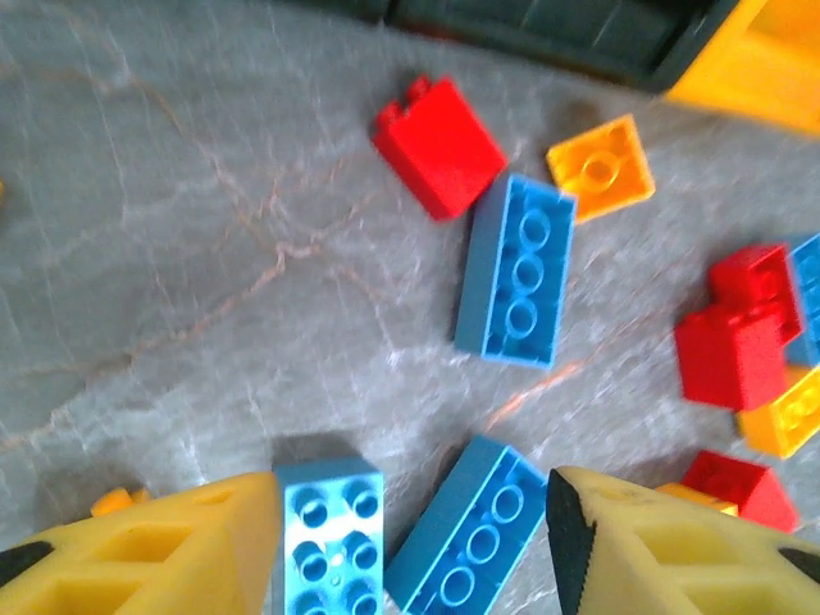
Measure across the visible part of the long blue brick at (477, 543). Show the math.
Real size ≈ 3.6 cm
Opposite edges: (427, 509), (513, 567)
Size in the image = sqrt((513 - 427)^2 + (567 - 509)^2) = 104 px
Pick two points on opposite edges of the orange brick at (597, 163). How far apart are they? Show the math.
Real size ≈ 3.2 cm
Opposite edges: (586, 132), (615, 210)
Size in the image = sqrt((615 - 586)^2 + (210 - 132)^2) = 83 px
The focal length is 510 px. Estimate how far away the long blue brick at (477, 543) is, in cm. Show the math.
Depth = focal length * real size / size in the image = 510 * 3.6 / 104 = 17.7 cm
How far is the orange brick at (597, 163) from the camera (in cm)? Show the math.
Depth = focal length * real size / size in the image = 510 * 3.2 / 83 = 19.7 cm
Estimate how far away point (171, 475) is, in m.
0.15
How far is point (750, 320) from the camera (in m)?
0.23
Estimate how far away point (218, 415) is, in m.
0.16
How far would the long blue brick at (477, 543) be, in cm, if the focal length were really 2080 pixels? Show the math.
Depth = focal length * real size / size in the image = 2080 * 3.6 / 104 = 72.0 cm
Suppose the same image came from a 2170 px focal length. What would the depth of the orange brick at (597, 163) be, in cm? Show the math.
Depth = focal length * real size / size in the image = 2170 * 3.2 / 83 = 83.7 cm
